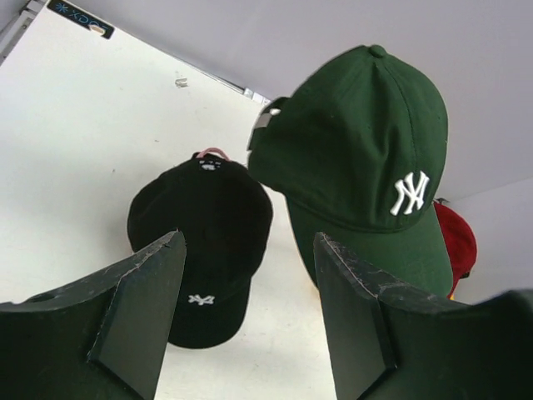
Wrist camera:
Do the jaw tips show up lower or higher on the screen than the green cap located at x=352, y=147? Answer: lower
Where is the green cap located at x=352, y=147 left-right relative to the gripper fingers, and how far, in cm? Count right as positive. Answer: 7.6
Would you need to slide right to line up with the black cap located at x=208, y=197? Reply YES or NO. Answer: NO
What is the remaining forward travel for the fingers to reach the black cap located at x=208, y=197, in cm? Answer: 15.7
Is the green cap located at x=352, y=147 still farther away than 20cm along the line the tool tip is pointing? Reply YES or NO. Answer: NO
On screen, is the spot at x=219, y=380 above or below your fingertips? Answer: below
